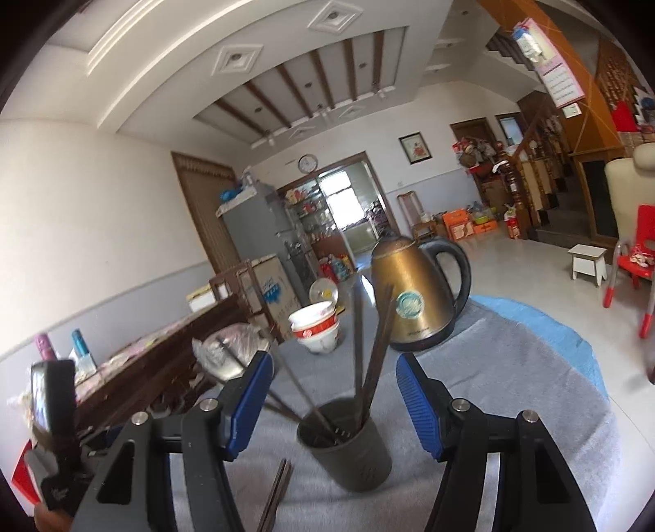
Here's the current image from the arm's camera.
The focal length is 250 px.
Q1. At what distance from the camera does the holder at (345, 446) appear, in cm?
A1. 19.4 centimeters

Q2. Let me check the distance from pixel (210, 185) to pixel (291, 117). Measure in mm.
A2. 1636 millimeters

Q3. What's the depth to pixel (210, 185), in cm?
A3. 293.6 centimeters

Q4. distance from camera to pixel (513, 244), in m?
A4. 2.373 meters

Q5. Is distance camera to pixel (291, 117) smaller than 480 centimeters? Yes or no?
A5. Yes

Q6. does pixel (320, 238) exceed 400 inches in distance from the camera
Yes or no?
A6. No

